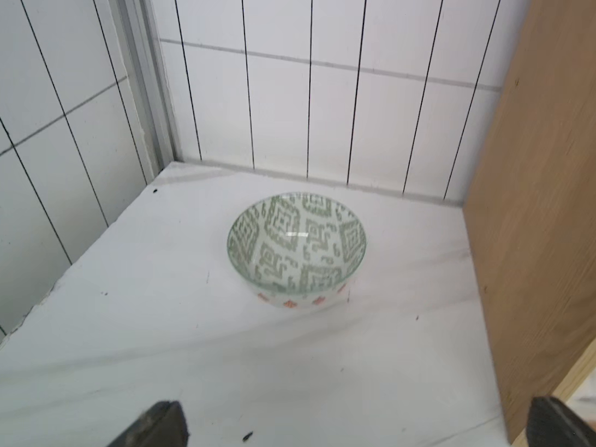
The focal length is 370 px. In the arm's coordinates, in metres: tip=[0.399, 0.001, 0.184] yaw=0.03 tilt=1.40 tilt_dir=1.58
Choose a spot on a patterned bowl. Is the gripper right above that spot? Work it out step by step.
Patterned bowl: at (296, 243)
Where the gripper would land: below the picture
Offset right in the picture ≈ -0.030 m
Offset up in the picture ≈ 0.219 m
Picture right, in the arm's axes = (cos(yaw), sin(yaw)) = (cos(0.03), sin(0.03)) = (1.000, 0.030)
Picture up, in the arm's axes = (-sin(yaw), cos(yaw)) = (-0.030, 1.000)
Move = offset right × picture right + offset up × picture up = -0.030 × (1.000, 0.030) + 0.219 × (-0.030, 1.000) = (-0.037, 0.218) m
Goal = tip + move = (0.399, 0.001) + (-0.037, 0.218) = (0.362, 0.219) m
Distance to move = √((-0.037)² + 0.218²) = 0.221 m
Lined up (within 0.02 m)? 0.221 ≥ 0.02, so no
